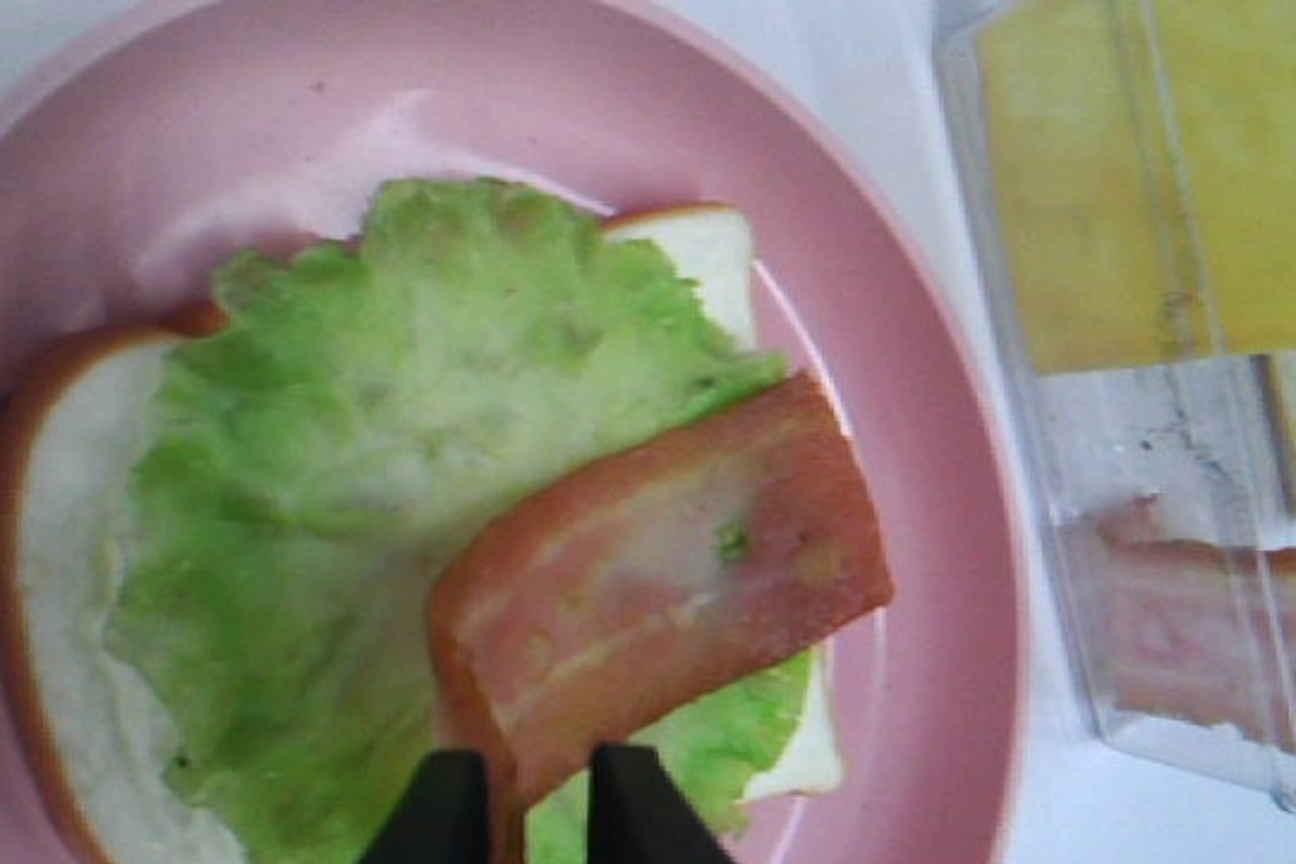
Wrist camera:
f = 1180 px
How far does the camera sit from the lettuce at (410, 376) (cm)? About 17.2 cm from the camera.
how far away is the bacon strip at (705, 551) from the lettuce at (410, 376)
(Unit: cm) ~5.5 cm
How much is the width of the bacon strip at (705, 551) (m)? About 0.041 m, judging by the image.
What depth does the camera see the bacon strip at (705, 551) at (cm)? The camera is 18.9 cm from the bacon strip at (705, 551).
